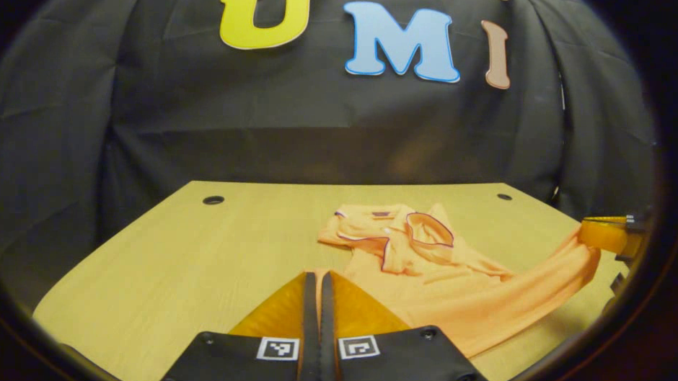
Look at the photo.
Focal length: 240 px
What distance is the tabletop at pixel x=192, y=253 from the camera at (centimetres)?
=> 32.6
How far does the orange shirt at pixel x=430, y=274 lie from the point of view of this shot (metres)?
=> 0.308
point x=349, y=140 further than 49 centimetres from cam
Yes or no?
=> yes
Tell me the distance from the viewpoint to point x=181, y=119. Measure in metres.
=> 0.601
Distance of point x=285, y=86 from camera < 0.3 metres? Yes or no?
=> no
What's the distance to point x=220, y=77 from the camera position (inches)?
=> 22.3
